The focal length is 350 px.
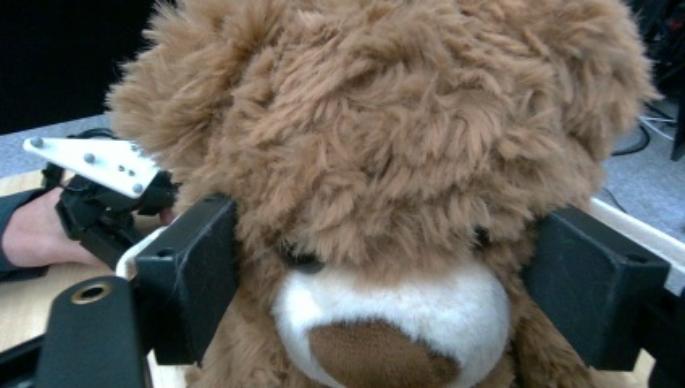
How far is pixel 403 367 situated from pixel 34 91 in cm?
138.4

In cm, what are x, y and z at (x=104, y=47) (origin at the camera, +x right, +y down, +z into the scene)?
(-71.2, -43.7, 104.4)

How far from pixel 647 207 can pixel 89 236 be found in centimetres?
153.7

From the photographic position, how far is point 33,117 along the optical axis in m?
1.09

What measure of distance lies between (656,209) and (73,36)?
1.90 m

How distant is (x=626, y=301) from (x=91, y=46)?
1324 millimetres

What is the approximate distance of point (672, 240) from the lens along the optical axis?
13.5 cm

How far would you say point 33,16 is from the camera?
35.74 inches

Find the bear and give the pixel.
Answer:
(388, 146)

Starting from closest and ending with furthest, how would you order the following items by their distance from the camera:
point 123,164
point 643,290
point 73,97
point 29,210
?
point 643,290 → point 123,164 → point 29,210 → point 73,97

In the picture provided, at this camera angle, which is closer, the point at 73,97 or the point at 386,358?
the point at 386,358

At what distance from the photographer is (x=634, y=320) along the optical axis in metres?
0.07

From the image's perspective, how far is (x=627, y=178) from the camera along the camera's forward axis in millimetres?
1275

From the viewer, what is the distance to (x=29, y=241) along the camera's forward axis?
0.29m

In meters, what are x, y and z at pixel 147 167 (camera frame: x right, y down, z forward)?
(-0.148, -0.020, 0.266)

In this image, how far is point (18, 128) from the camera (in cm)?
109.2

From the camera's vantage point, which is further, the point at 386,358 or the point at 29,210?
the point at 29,210

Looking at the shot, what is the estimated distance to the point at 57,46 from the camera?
98.3cm
